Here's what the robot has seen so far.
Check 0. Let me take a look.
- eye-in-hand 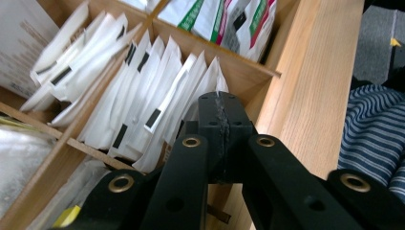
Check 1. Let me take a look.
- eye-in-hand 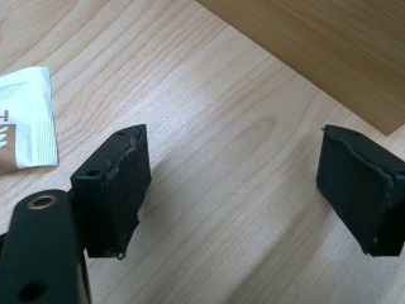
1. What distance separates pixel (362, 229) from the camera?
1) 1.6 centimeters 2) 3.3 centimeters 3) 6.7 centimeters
3
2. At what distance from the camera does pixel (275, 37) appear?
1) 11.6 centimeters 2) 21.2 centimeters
1
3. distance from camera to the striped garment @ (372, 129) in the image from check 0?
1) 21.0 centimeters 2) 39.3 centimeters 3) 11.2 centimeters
1
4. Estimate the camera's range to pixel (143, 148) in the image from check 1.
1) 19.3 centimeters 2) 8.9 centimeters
2
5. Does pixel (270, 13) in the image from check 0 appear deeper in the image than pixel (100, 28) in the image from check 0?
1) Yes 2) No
1
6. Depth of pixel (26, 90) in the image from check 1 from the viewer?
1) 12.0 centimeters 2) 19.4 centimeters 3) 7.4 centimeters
1
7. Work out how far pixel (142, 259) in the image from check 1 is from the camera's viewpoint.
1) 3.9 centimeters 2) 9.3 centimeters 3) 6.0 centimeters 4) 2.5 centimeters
2
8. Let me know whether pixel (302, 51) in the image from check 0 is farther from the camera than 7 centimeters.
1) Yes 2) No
1
